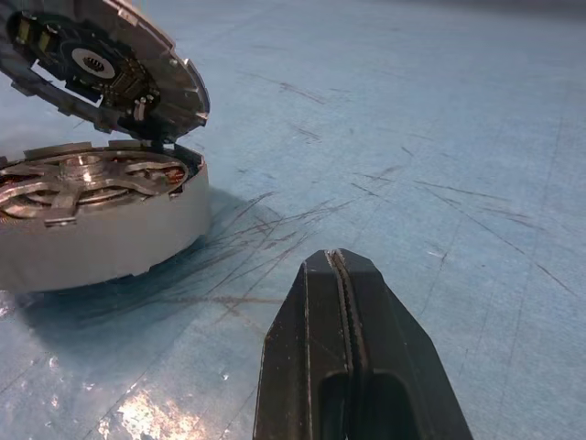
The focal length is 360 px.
[INFO] the rotor at (78,183) depth: 12.9 centimeters.
[INFO] nearest to cam (the surface at (252,126)|the surface at (184,355)): The surface at (184,355).
[INFO] farther one between the surface at (348,376) and the housing at (111,234): The housing at (111,234).
[INFO] depth to the surface at (317,103): 25.2 centimeters.
[INFO] depth of the surface at (132,319): 13.7 centimeters.
